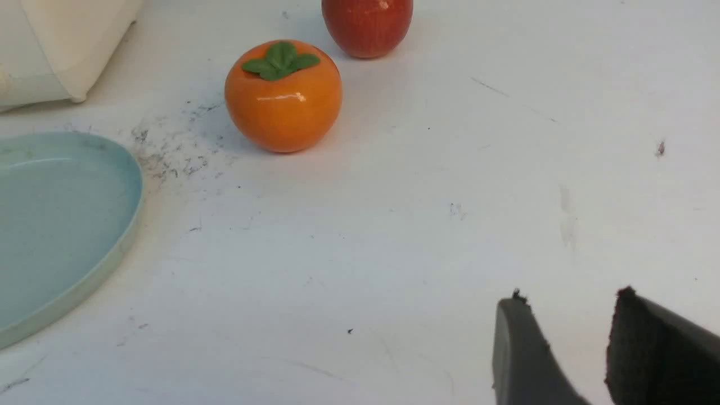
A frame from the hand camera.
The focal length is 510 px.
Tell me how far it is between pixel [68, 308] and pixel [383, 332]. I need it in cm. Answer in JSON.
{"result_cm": 17.3}
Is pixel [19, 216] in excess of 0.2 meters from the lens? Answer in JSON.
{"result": true}
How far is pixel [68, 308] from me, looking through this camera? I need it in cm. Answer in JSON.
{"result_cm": 28.0}
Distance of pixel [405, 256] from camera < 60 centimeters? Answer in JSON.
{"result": true}
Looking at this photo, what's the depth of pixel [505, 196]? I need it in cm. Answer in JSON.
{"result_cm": 32.7}
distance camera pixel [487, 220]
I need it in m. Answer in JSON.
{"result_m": 0.312}
